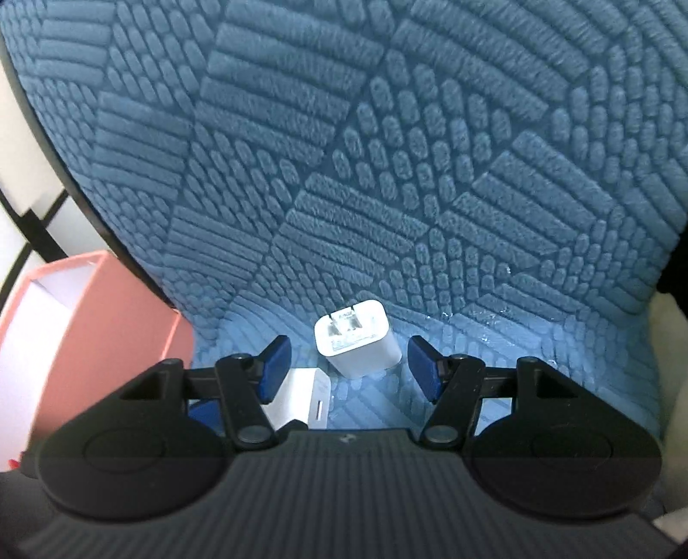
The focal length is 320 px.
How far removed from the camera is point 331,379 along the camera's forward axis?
0.669 ft

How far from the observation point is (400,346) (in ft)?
0.629

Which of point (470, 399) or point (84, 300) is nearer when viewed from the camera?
point (470, 399)

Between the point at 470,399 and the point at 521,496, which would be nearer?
the point at 521,496

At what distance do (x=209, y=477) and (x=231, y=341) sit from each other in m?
0.197

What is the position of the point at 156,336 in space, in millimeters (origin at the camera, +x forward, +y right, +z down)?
(213, -149, 49)

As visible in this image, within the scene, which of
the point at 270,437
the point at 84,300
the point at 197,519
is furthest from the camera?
the point at 84,300

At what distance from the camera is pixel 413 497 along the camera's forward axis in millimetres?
42

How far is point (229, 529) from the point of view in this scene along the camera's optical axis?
0.110ft

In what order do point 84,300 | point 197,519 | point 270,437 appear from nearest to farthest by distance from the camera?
point 197,519, point 270,437, point 84,300

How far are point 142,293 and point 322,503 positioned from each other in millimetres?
218

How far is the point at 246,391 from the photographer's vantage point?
0.075m

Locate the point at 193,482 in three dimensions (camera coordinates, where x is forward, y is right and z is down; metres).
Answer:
(0.041, -0.026, 0.036)

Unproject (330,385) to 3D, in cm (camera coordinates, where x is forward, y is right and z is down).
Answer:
(20.2, -1.2, 7.5)

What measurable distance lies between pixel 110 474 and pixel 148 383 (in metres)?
0.038

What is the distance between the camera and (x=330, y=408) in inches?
7.65

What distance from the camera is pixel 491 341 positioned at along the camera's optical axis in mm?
169

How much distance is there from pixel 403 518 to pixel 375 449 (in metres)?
0.017

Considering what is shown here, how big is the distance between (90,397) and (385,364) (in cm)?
20.0

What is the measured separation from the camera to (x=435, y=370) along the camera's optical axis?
9.4 centimetres

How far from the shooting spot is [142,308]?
200mm

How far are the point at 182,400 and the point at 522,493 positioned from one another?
0.252 feet

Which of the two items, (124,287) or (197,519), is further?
(124,287)
